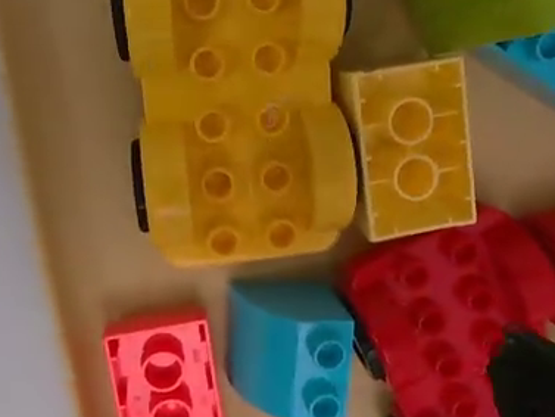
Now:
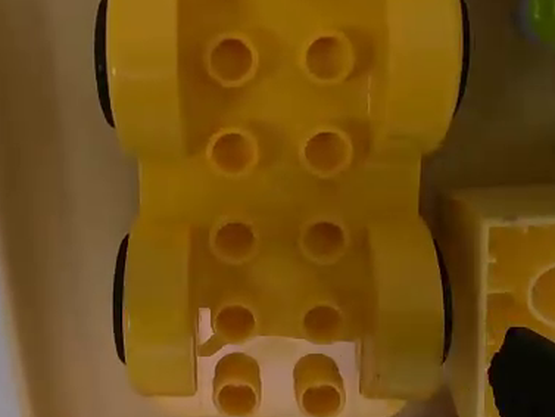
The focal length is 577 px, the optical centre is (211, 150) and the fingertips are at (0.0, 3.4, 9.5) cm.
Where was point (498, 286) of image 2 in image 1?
[370, 121]
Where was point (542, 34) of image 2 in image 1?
out of view
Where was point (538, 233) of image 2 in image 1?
[388, 79]
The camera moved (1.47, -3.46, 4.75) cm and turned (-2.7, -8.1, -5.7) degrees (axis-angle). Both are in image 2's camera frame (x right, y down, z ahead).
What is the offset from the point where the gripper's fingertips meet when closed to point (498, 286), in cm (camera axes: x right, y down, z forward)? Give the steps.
In image 1: (370, 121)
Lens distortion: small
Corrected for the turn = (370, 121) rotated by (2.7, 8.1, 5.7) degrees = (466, 112)
Parallax in y = 112 − 286 = -174 px
Pixels from centre = 112 − 150 = -38 px
Depth = (focal length × move down − pixels from centre × move ahead) ÷ parallax = (577 × (-3.46) − (-38) × 4.75) ÷ (-174) = (-1996.42 − (-180.5)) ÷ (-174) = -1815.92 ÷ (-174) = 10.4 cm
Right of the camera = (x − centre x) × depth ÷ focal length = (498 − 211) × 10.4 ÷ 577 = 5.2 cm
Down from the camera = (y − centre y) × depth ÷ focal length = (286 − 150) × 10.4 ÷ 577 = 2.5 cm
From the fingertips = (right, down, depth) − fingertips = (5.2, 2.5, 10.4) − (0.0, 3.4, 9.5) = (5.2, -0.9, 0.9) cm
Would closing now pinch that exact spot? no
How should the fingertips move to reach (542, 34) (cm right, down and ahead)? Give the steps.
In image 1: out of view, so can't triangulate
Depth ≈ 9.8 cm
Right of the camera = (x − centre x) × depth ÷ focal length = (542 − 211) × 9.8 ÷ 577 = 5.6 cm
Down from the camera = (y − centre y) × depth ÷ focal length = (34 − 150) × 9.8 ÷ 577 = -2.0 cm
From the fingertips = (right, down, depth) − fingertips = (5.6, -2.0, 9.8) − (0.0, 3.4, 9.5) = (5.6, -5.4, 0.3) cm
Would closing now pinch that exact spot? no
